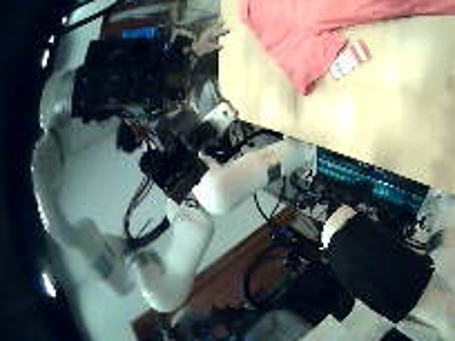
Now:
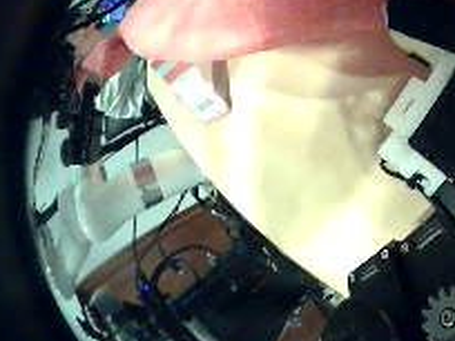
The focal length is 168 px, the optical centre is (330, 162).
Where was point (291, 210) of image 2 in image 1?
[395, 128]
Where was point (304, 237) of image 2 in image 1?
[405, 144]
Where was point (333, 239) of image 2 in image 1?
[421, 134]
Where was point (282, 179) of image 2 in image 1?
[388, 111]
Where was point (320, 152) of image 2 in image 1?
[405, 88]
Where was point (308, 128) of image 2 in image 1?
[398, 80]
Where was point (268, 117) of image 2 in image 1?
[377, 83]
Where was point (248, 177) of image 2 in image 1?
[365, 122]
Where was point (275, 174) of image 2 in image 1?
[384, 111]
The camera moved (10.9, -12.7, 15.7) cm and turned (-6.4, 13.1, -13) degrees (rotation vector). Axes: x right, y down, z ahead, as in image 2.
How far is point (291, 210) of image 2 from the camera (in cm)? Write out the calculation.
In image 1: (395, 128)
Lens distortion: small
Corrected for the turn = (395, 128) rotated by (6.4, -13.1, 13) degrees = (363, 122)
Parallax in y = 122 - 210 = -88 px
Pixels from centre = 122 - 162 = -40 px
Depth = (focal length × move down - pixels from centre × move ahead) / parallax = (168 × (-12.7) - (-40) × 15.7) / (-88) = (-2133.6 - (-628)) / (-88) = -1505.6 / (-88) = 17.1 cm
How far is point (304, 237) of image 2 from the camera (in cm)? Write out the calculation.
In image 1: (405, 144)
Lens distortion: small
Corrected for the turn = (405, 144) rotated by (6.4, -13.1, 13) degrees = (367, 139)
Parallax in y = 139 - 237 = -98 px
Pixels from centre = 139 - 162 = -23 px
Depth = (focal length × move down - pixels from centre × move ahead) / parallax = (168 × (-12.7) - (-23) × 15.7) / (-98) = (-2133.6 - (-361.1)) / (-98) = -1772.5 / (-98) = 18.1 cm
